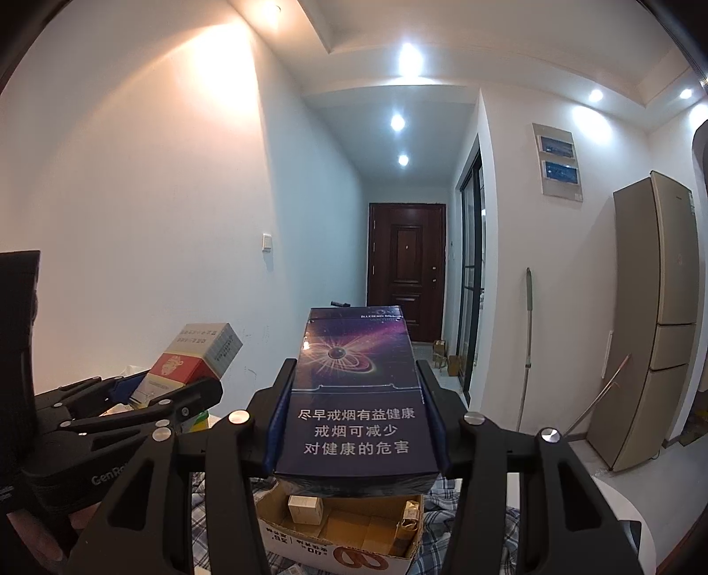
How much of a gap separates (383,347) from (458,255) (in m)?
3.367

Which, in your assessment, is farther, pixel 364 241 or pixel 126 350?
pixel 364 241

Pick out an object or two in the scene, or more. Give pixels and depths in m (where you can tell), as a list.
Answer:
- dark blue cigarette carton (354, 398): 0.090 m
- cardboard box (336, 534)
- red carton (194, 358): 0.151 m

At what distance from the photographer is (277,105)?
1.310 meters

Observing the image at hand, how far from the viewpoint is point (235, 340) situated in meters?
0.182

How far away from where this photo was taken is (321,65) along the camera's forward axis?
1.291 m

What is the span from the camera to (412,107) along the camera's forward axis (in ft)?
5.745

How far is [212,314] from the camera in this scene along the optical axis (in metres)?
1.023

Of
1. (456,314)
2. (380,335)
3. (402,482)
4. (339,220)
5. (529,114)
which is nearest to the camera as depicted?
(402,482)

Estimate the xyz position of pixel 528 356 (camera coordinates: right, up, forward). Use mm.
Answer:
(1004, -348, 1293)

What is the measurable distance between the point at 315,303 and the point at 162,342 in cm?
148.6

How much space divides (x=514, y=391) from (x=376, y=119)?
2.354 m

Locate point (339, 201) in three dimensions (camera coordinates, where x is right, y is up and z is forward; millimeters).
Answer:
(-140, 971, 2670)

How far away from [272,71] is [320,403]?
180.5cm

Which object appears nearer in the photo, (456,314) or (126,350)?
(126,350)

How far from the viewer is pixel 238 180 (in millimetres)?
1114

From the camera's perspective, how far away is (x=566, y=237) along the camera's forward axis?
1.236 m

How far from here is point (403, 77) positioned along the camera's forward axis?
1381mm
